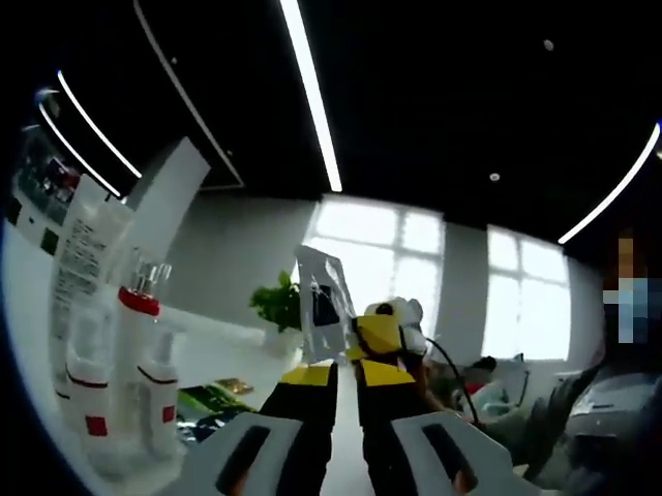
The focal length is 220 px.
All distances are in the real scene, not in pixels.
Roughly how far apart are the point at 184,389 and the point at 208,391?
4.2 centimetres

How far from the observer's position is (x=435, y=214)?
2780mm

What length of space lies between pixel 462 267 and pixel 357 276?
1321 mm

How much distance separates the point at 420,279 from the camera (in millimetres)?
2476

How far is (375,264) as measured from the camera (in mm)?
2617

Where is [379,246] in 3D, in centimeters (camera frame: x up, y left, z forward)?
(17.5, -46.0, 269.5)

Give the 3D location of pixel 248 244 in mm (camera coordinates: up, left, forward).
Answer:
(221, 1272, 2803)

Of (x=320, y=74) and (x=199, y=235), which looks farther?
(x=199, y=235)

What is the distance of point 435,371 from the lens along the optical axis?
1.86m

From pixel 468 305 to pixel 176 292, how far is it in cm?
396.3

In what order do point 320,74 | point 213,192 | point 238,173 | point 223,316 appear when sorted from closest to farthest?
1. point 320,74
2. point 223,316
3. point 238,173
4. point 213,192

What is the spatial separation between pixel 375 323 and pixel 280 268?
2.62 m

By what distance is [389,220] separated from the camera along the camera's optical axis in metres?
2.81

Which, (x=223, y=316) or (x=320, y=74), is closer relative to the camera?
(x=320, y=74)

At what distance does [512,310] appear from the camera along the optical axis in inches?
81.75

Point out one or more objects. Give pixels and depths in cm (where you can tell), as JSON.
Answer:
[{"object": "tall white tube", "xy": [87, 258]}, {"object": "green plant", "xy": [278, 302], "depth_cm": 95.8}]

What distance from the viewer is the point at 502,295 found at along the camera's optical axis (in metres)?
2.18

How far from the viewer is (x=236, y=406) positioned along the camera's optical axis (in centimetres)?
23.7
